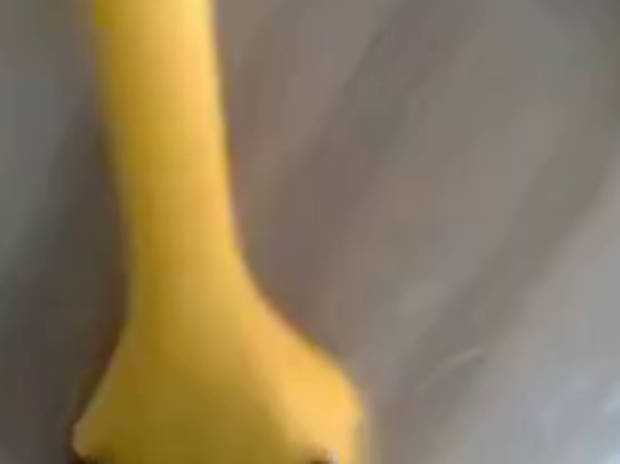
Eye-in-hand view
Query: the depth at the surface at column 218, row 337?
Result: 9.0 centimeters.
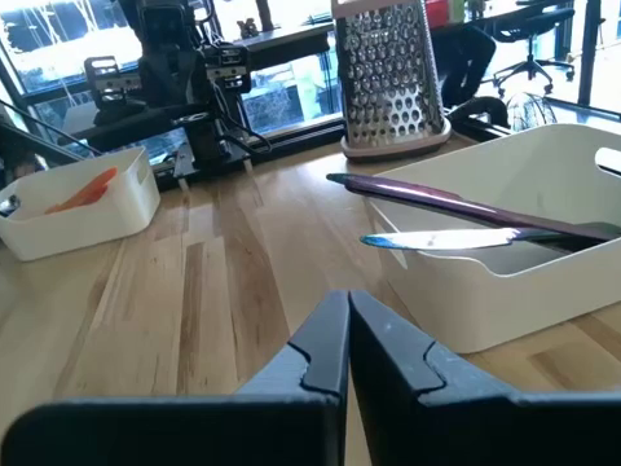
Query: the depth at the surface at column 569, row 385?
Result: 22.9 centimeters.
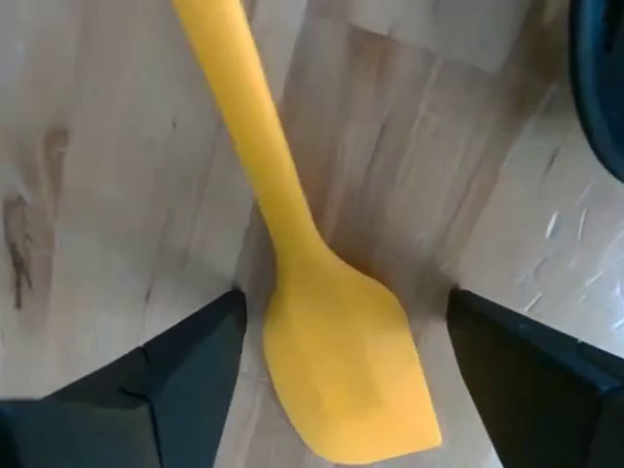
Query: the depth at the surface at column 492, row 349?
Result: 8.2 centimeters.
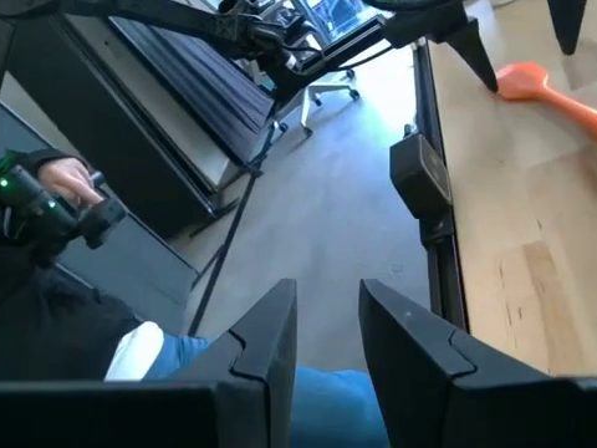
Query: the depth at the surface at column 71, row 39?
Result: 224.5 centimeters.
